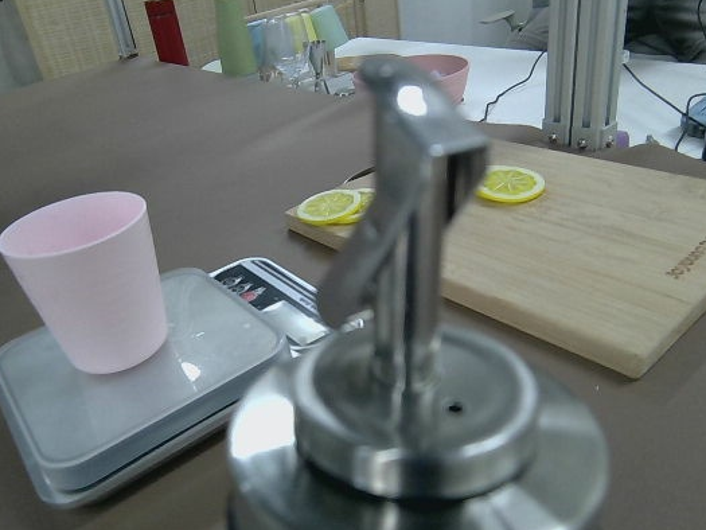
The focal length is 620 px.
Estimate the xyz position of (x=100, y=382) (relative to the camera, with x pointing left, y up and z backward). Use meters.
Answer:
(0.140, -0.065, -0.340)

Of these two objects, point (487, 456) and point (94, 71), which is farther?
point (94, 71)

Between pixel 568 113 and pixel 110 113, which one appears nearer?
pixel 568 113

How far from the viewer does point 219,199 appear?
65.0 centimetres

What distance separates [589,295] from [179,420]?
0.844ft

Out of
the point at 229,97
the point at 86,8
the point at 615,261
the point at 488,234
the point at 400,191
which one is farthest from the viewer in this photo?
the point at 86,8

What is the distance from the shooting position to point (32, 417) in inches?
12.67

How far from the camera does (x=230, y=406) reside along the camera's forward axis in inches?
13.23

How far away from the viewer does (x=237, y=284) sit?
0.448 meters

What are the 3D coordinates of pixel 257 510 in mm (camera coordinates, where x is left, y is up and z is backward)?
(19, -49, -123)

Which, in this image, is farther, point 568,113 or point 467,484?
point 568,113

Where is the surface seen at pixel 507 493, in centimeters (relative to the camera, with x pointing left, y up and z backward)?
(-3.1, -4.6, -12.4)

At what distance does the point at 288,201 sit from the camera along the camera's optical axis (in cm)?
62.4

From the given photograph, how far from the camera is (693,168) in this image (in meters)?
0.550

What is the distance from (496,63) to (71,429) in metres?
1.257

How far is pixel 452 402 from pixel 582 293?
0.964 ft

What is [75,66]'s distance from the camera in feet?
6.333

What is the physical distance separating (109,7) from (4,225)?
0.937 m

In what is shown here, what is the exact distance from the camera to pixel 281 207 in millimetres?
613

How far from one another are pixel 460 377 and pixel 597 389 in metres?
0.240

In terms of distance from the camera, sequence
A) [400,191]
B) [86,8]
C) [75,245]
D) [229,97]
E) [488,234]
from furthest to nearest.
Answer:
[86,8] → [229,97] → [488,234] → [75,245] → [400,191]

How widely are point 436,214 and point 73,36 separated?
6.914 ft

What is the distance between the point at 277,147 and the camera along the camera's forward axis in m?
0.772
